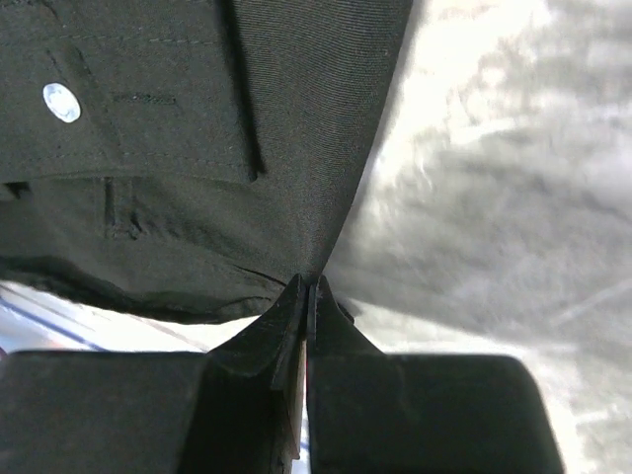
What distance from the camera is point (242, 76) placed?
0.104m

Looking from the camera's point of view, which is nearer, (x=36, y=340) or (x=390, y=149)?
(x=390, y=149)

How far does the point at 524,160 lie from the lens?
94 millimetres

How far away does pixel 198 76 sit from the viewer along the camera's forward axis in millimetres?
103

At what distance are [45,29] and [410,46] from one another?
0.099 meters

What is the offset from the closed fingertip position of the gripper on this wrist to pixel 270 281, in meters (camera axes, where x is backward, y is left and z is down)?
(-0.010, 0.017, 0.001)

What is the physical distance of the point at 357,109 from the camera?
98 mm

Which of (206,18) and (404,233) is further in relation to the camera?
(404,233)

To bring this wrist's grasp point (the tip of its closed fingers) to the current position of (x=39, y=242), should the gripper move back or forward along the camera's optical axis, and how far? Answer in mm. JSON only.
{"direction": "forward", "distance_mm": 60}

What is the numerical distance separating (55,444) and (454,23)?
0.305 feet

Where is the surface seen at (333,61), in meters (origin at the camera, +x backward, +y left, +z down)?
(-0.092, -0.002, -0.041)

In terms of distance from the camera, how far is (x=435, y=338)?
14.8 centimetres

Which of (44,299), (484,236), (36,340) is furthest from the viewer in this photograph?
(36,340)

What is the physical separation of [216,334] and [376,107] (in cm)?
15.8

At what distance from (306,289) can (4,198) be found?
162 mm

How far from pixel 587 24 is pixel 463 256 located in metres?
0.066

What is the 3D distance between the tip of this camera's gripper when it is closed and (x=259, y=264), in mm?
22

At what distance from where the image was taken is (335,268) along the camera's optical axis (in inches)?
5.64

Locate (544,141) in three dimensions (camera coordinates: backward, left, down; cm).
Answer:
(-8.9, -5.1, -2.2)

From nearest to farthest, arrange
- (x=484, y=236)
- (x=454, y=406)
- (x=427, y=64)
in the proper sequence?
1. (x=454, y=406)
2. (x=427, y=64)
3. (x=484, y=236)

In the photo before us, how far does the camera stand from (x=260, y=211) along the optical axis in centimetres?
13.6

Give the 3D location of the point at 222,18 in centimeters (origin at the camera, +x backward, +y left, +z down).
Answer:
(-9.3, 2.5, -5.3)

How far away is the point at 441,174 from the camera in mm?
104

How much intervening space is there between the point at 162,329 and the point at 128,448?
22.3 centimetres

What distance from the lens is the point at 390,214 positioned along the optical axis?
11.9cm

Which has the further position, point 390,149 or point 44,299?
point 44,299

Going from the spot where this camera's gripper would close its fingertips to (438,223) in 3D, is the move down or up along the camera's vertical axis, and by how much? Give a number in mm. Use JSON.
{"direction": "up", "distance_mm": 22}
